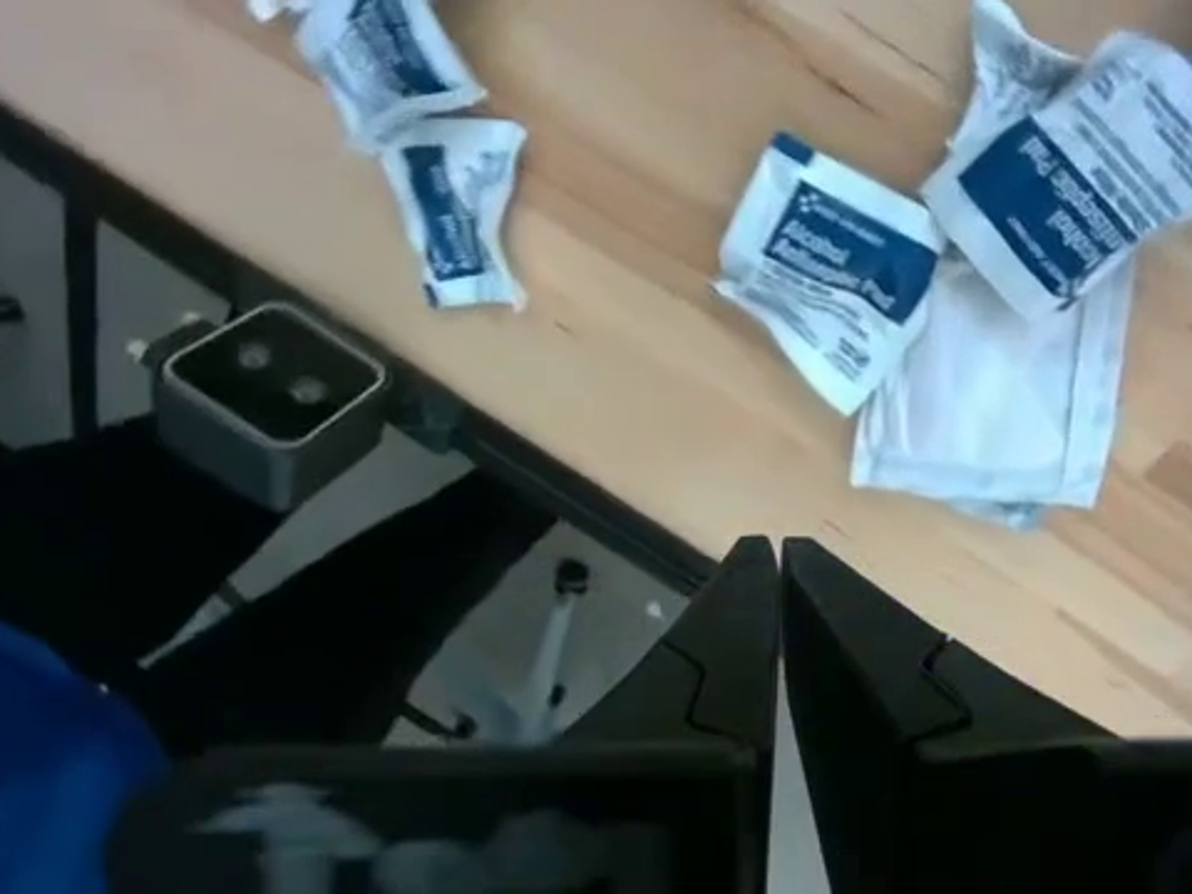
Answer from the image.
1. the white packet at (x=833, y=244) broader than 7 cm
no
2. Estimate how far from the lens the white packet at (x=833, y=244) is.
17.9 cm
